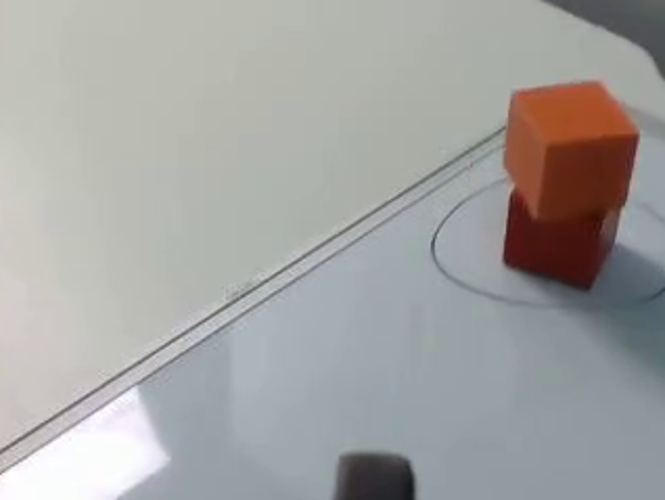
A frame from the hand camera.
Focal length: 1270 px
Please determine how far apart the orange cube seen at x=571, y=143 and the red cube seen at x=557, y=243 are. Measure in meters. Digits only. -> 0.073
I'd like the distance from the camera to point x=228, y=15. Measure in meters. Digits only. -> 0.907
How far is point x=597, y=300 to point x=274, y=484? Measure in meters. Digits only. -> 0.210
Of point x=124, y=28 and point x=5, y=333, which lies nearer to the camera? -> point x=5, y=333
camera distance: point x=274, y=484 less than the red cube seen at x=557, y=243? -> yes
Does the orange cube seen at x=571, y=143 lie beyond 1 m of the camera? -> no
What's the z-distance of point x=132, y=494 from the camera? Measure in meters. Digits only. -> 0.580
